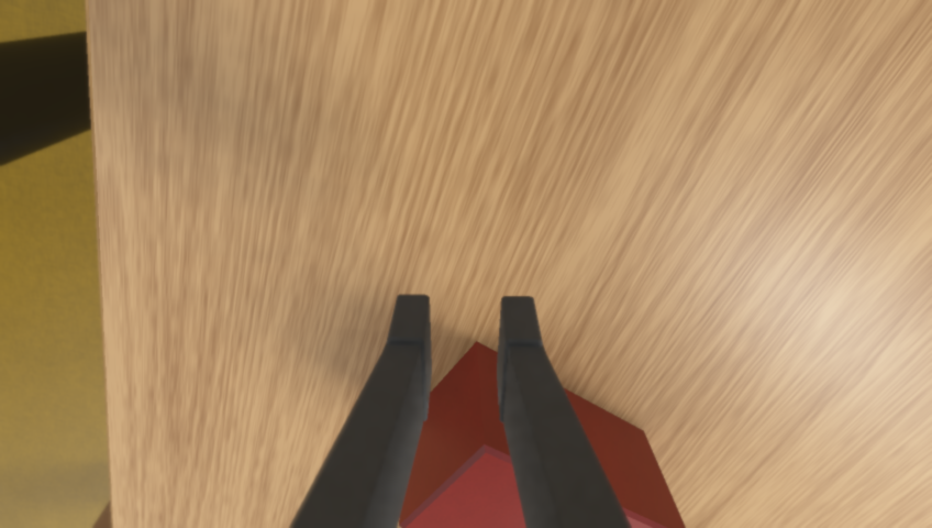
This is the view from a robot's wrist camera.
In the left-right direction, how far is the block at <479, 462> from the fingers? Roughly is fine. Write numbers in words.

Right by four millimetres

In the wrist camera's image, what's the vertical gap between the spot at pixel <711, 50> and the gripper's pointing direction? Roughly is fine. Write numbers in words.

Up by fifty-five millimetres

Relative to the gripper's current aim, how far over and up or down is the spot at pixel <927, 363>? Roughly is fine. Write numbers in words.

Right by one hundred sixty-nine millimetres and down by fifty-one millimetres

